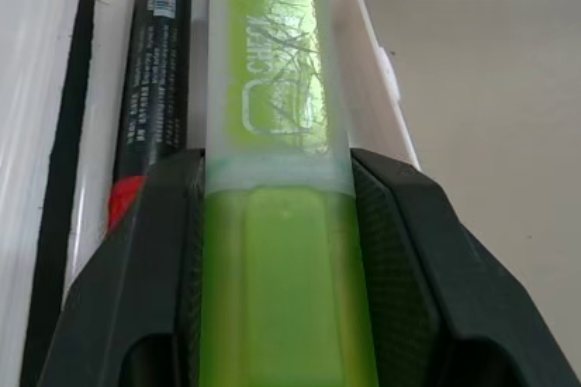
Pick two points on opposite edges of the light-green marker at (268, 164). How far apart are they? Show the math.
Actual size ≈ 2.3 cm
Edges: (206, 164), (350, 164)
Apparent size = 350 − 206 = 144 px
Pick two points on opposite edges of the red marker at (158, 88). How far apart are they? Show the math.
Actual size ≈ 1.8 cm
Edges: (124, 85), (187, 92)
Apparent size = √((187 − 124)² + (92 − 85)²) = 63 px
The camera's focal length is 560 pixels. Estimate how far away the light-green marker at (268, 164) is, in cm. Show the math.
Depth = focal length × actual size ÷ apparent size = 560 × 2.3 ÷ 144 = 8.9 cm
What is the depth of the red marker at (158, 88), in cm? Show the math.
Depth = focal length × actual size ÷ apparent size = 560 × 1.8 ÷ 63 = 16.0 cm
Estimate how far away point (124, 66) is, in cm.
17.0
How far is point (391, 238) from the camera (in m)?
0.070
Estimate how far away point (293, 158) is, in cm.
8.9
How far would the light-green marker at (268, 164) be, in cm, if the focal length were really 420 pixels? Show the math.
Depth = focal length × actual size ÷ apparent size = 420 × 2.3 ÷ 144 = 6.7 cm
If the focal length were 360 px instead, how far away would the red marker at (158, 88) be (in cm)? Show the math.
Depth = focal length × actual size ÷ apparent size = 360 × 1.8 ÷ 63 = 10.3 cm
